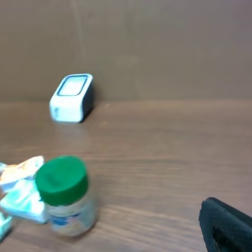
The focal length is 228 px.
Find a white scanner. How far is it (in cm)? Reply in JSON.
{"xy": [72, 97], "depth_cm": 55.9}
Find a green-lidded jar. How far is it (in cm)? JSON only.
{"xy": [66, 192], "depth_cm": 25.1}
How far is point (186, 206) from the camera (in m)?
0.30
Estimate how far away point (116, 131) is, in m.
0.50
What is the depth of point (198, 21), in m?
0.49
